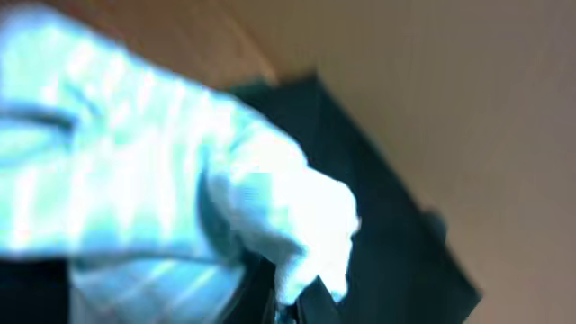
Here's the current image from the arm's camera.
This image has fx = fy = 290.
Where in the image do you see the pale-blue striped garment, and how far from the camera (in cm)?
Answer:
<135, 180>, 12.4 centimeters
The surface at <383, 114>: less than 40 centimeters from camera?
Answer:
Yes
